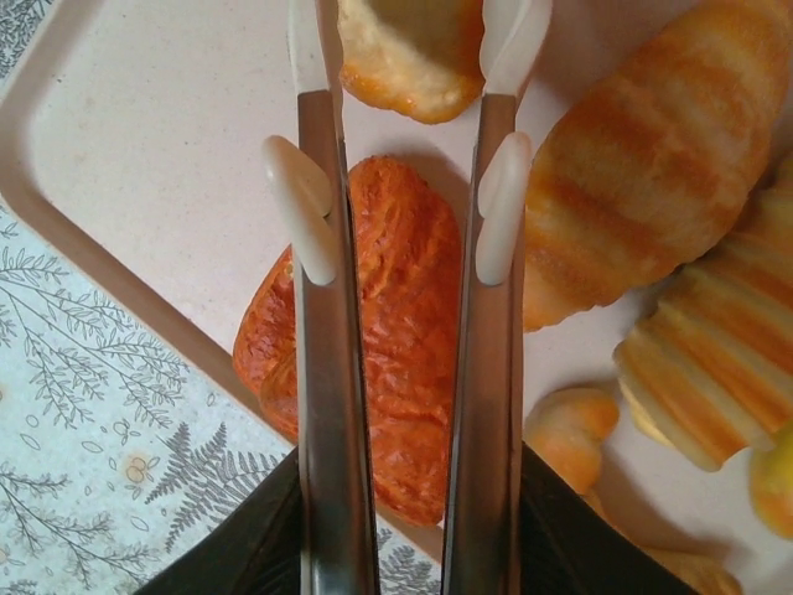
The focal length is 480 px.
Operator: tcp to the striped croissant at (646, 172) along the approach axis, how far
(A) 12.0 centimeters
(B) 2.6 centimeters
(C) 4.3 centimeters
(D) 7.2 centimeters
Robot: D
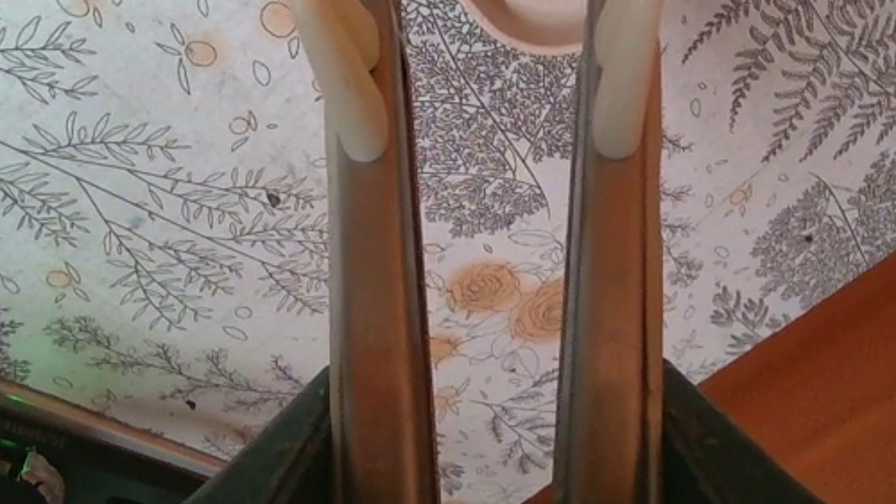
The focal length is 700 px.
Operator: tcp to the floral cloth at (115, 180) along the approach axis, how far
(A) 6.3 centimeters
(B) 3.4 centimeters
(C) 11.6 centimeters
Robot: C
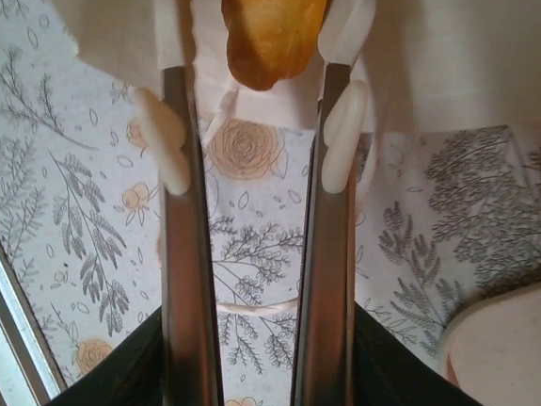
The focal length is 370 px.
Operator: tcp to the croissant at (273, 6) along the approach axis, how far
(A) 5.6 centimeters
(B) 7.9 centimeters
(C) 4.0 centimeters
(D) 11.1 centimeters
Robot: A
